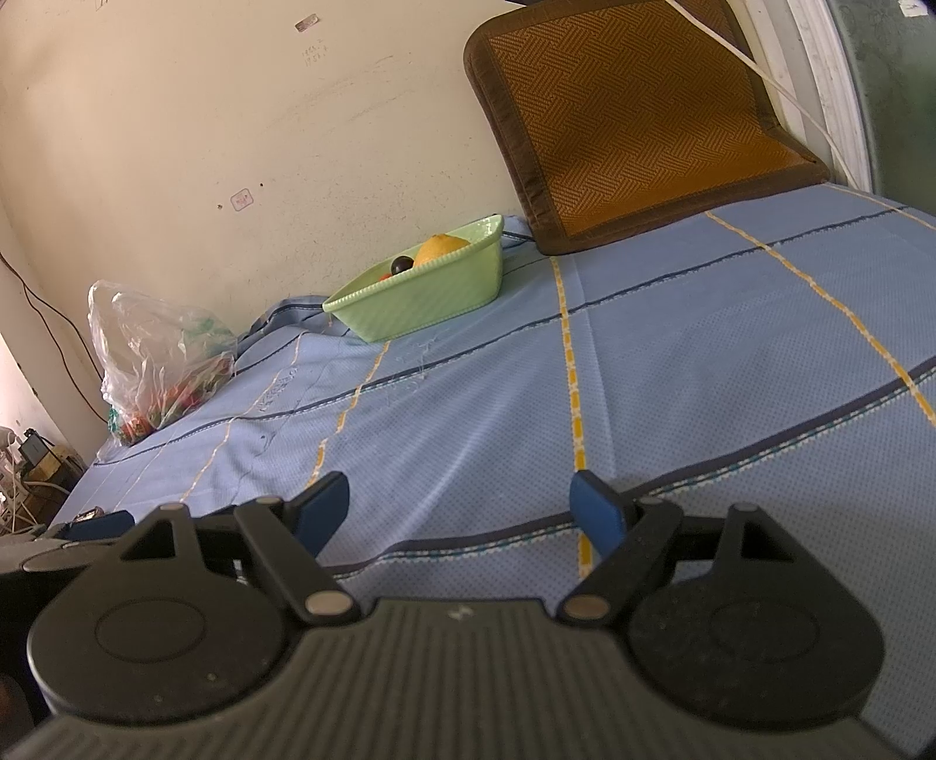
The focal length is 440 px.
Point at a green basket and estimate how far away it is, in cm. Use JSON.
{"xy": [460, 280], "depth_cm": 34.4}
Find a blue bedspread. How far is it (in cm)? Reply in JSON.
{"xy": [723, 376], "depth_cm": 16.8}
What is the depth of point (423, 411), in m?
0.25
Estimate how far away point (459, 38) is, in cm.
39.9
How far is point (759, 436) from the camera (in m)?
0.13
